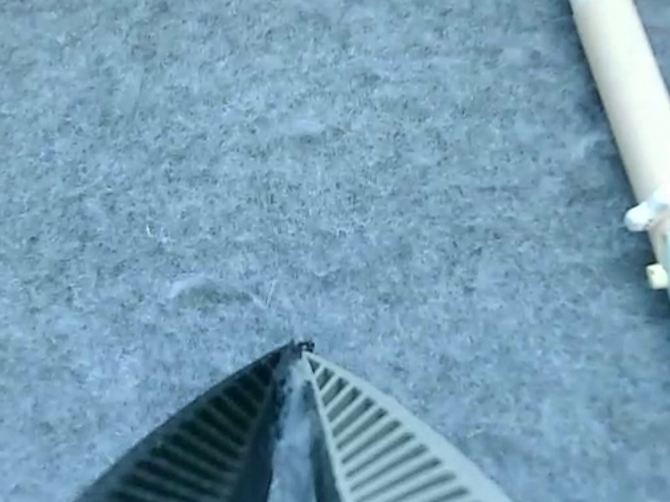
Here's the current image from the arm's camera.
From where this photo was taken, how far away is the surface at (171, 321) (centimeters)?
15.9 centimeters.
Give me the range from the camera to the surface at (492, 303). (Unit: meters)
0.142 meters.
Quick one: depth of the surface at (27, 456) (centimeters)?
16.2 centimeters.
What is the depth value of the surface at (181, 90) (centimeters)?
17.2 centimeters.
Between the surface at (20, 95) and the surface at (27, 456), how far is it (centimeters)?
10.9 centimeters.
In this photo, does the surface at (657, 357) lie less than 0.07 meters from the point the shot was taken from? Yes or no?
No.
